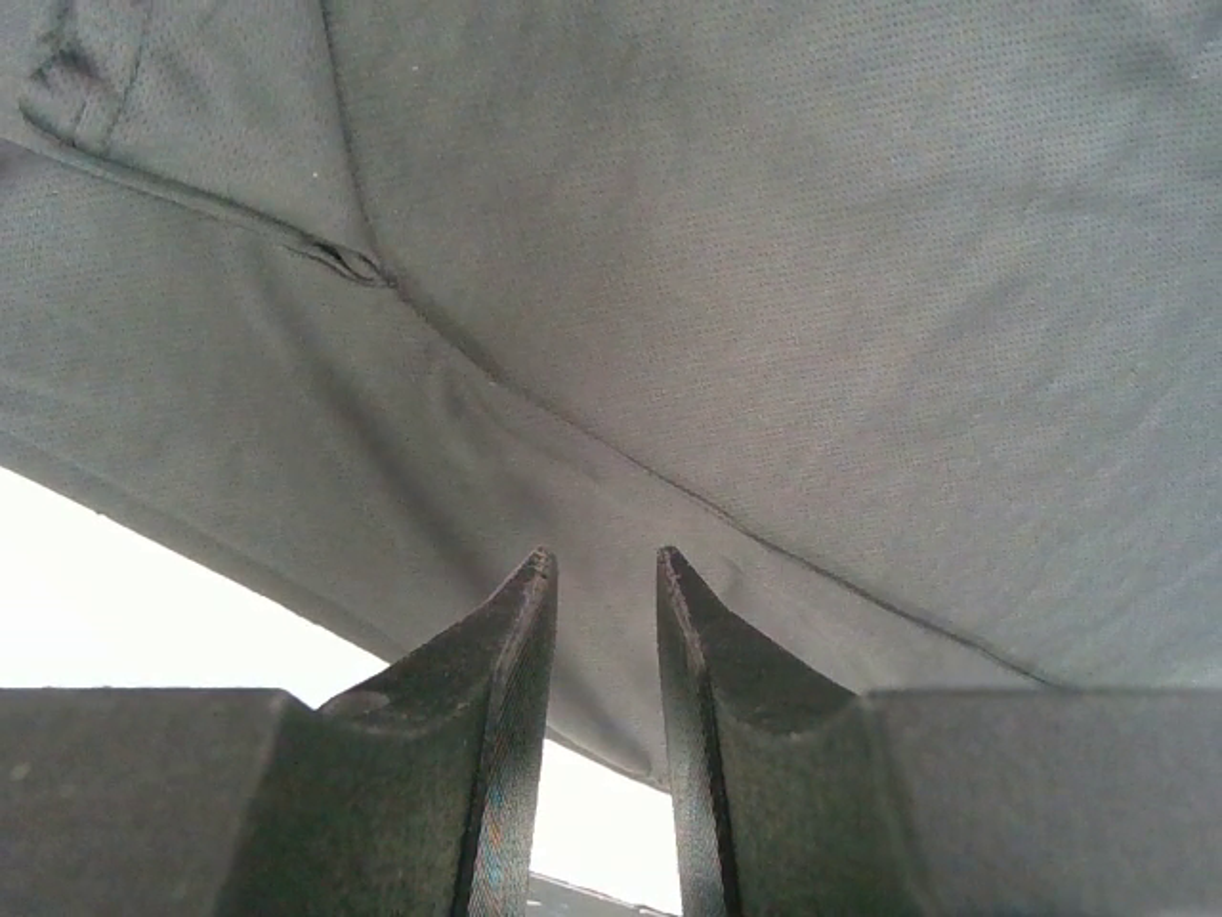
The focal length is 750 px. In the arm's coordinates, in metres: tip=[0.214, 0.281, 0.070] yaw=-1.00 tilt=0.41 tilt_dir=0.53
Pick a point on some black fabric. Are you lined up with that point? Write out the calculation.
Black fabric: at (825, 297)
Where the gripper would land: (604, 443)
Offset right in the picture ~ 0.055 m
Offset up in the picture ~ 0.039 m
Picture right, in the arm's axes = (cos(yaw), sin(yaw)) = (cos(-1.00), sin(-1.00)) = (0.540, -0.841)
Picture up, in the arm's axes = (-sin(yaw), cos(yaw)) = (0.841, 0.540)
Move = offset right * picture right + offset up * picture up = 0.055 * (0.540, -0.841) + 0.039 * (0.841, 0.540) = (0.062, -0.025) m
New position = tip + move = (0.214, 0.281) + (0.062, -0.025) = (0.276, 0.256) m
Distance to move = sqrt(0.062**2 + (-0.025)**2) = 0.067 m
Lined up (within 0.02 m)? 0.067 >= 0.02, so no
